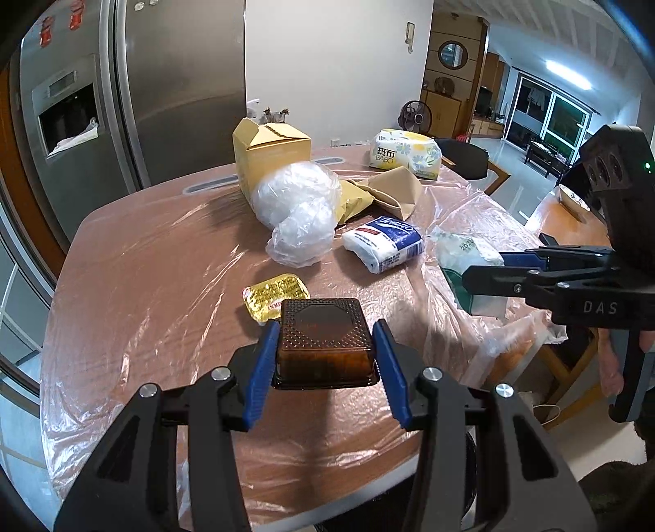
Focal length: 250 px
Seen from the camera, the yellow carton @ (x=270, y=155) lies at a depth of 24.3 centimeters.
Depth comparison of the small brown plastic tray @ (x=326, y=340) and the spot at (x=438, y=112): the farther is the spot at (x=438, y=112).
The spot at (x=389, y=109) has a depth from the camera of 200.7 centimeters.
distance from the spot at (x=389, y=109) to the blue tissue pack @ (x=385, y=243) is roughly 240.3 centimeters
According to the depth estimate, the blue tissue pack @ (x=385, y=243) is 22.0 centimeters from the camera.
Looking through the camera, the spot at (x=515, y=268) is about 11.7 centimeters away.
